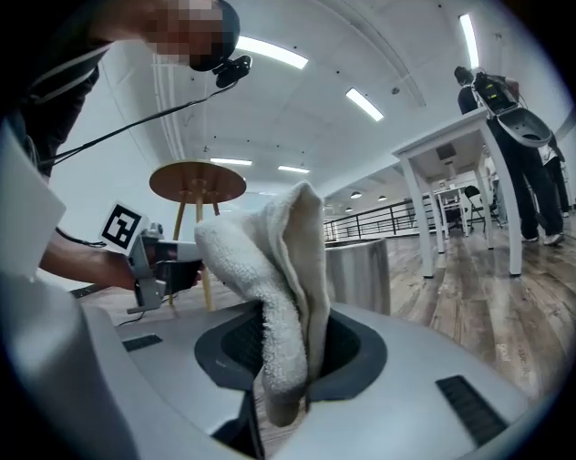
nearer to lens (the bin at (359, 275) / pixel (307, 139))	the bin at (359, 275)
